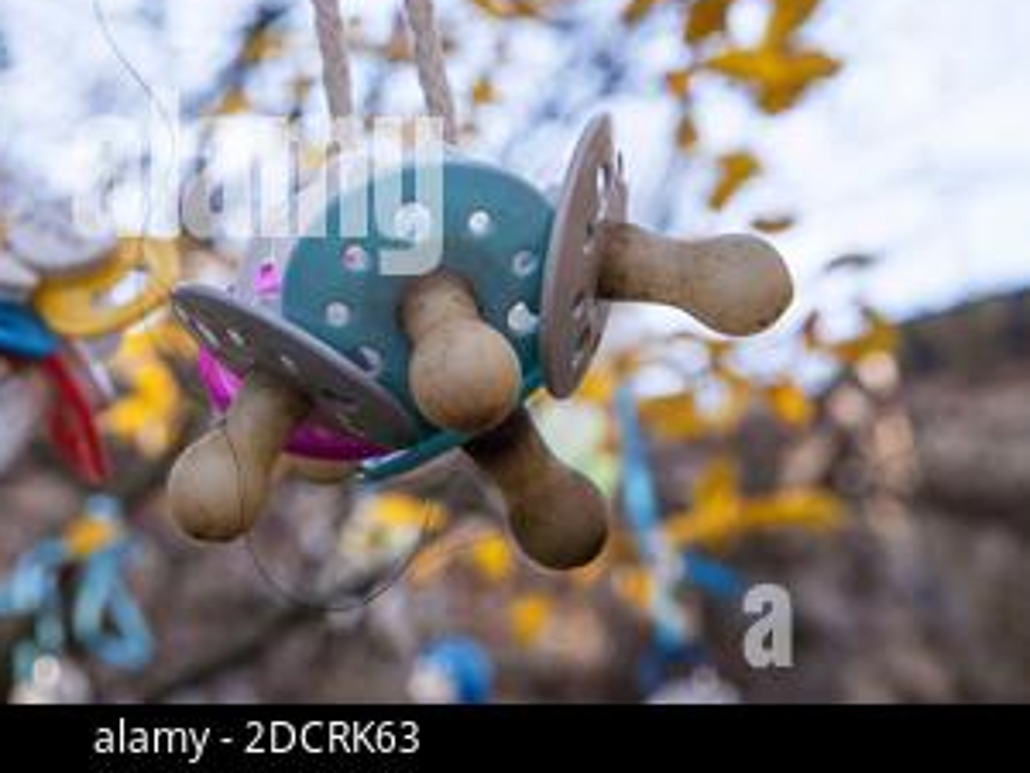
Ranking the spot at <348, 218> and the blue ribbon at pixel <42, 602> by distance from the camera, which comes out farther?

The blue ribbon at pixel <42, 602>

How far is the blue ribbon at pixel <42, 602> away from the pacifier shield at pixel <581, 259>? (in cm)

62.2 centimeters

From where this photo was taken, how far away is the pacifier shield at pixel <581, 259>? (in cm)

37.8 centimeters

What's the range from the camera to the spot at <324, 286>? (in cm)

37.8 centimeters

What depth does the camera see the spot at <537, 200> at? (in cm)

38.0 centimeters

